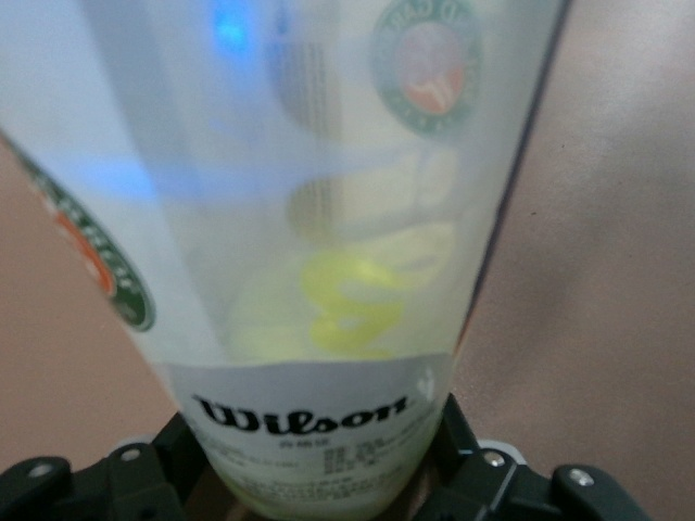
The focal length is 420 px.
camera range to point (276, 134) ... 6.2 centimeters.
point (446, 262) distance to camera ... 10.3 centimeters.
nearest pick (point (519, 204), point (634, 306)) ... Point (634, 306).
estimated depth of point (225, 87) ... 5.6 centimeters.
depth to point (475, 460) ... 10.9 centimeters.
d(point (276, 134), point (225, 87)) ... 0.9 centimeters.
